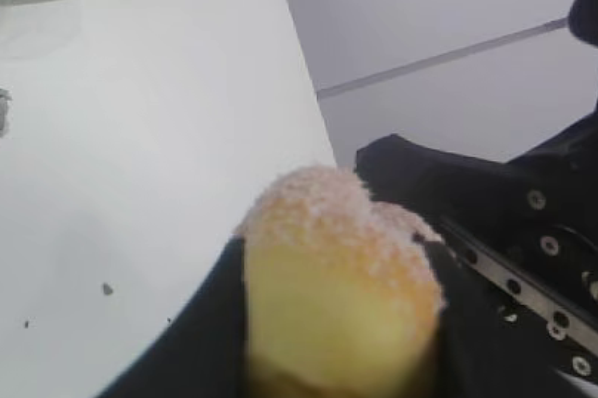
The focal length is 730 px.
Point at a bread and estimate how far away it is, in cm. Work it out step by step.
Position in the image: (342, 290)
Opposite edges: (248, 327), (436, 322)
Size in pixels = sqrt((436 - 248)**2 + (327 - 322)**2) = 188 px
Real size ~ 2.4 cm
Depth = focal length * real size / size in pixels = 730 * 2.4 / 188 = 9.3 cm
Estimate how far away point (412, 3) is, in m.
0.882
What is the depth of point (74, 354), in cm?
36.2
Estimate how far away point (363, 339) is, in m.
0.087
